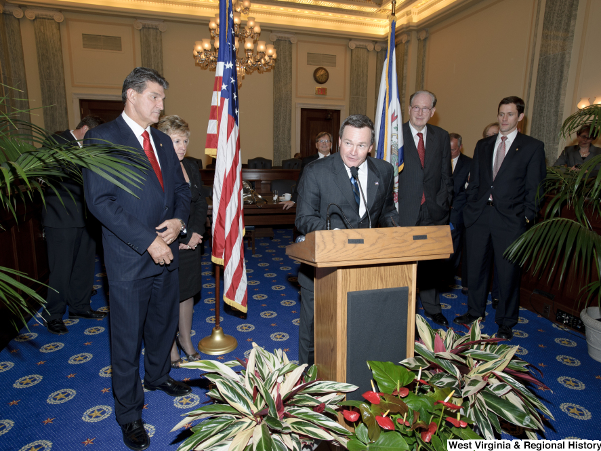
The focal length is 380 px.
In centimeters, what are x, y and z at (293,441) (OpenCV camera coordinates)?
(-3, 73, 128)

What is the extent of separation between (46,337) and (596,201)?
15.0ft

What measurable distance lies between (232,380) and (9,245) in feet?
8.99

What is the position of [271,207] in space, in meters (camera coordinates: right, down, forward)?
(-0.43, -0.26, 5.57)

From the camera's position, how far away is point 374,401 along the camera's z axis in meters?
1.31

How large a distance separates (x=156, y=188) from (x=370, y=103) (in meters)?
10.9

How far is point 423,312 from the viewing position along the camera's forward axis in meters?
3.64

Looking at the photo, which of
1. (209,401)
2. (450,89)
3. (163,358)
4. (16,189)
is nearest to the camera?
(16,189)

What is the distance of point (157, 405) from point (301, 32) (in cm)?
1072

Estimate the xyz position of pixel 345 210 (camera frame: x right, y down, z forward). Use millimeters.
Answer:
(232, -76, 1922)

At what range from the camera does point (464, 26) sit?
881cm

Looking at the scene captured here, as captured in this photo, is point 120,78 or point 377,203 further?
point 120,78

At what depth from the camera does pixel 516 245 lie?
110 inches

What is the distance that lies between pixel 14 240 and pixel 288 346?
2522mm

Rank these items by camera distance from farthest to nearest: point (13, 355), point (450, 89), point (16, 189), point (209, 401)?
point (450, 89)
point (13, 355)
point (209, 401)
point (16, 189)

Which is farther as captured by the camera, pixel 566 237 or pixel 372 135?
pixel 566 237

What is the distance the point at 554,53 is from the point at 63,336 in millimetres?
8455

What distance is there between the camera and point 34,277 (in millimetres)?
3593

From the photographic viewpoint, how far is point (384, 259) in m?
1.34

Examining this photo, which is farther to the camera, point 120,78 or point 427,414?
point 120,78

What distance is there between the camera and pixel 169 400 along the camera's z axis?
227cm

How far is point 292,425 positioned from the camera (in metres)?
1.28

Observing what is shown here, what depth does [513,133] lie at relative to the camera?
3125 mm
